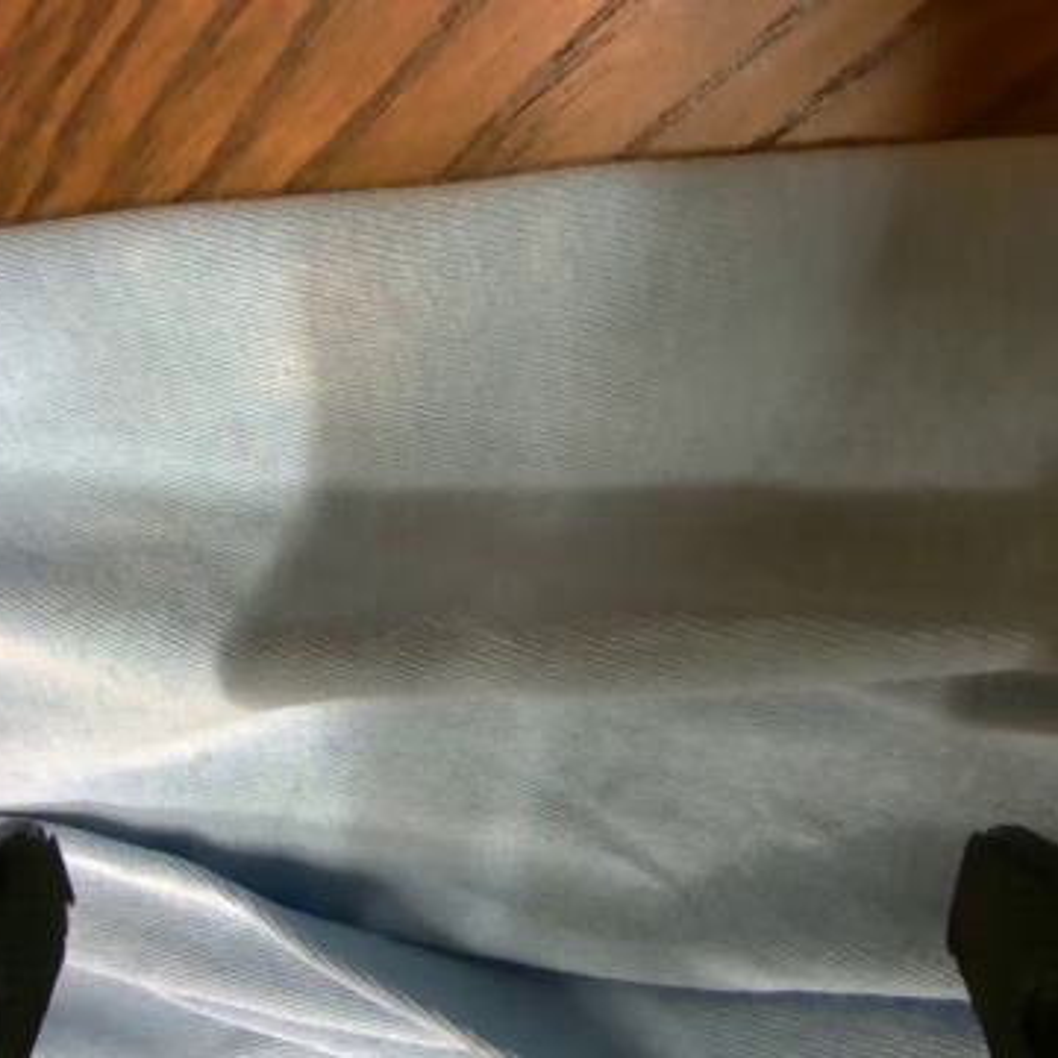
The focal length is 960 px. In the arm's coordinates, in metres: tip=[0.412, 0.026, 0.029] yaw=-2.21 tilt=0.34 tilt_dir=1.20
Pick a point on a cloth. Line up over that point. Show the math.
Cloth: pixel (527, 556)
Spot straight below the gripper: (598, 664)
Gap right in the image ≈ -0.010 m
Gap up in the image ≈ 0.014 m
Image right, in the arm's axes = (cos(yaw), sin(yaw)) = (cos(-2.21), sin(-2.21)) = (-0.597, -0.803)
Image up, in the arm's axes = (-sin(yaw), cos(yaw)) = (0.803, -0.597)
Move = gap right × image right + gap up × image up = -0.010 × (-0.597, -0.803) + 0.014 × (0.803, -0.597) = (0.017, 0.000) m
Target = tip + move = (0.412, 0.026) + (0.017, 0.000) = (0.429, 0.026) m
Distance to move = √(0.017² + 0.000²) = 0.017 m
Lined up before moving (within 0.02 m)? 0.017 < 0.02, so yes
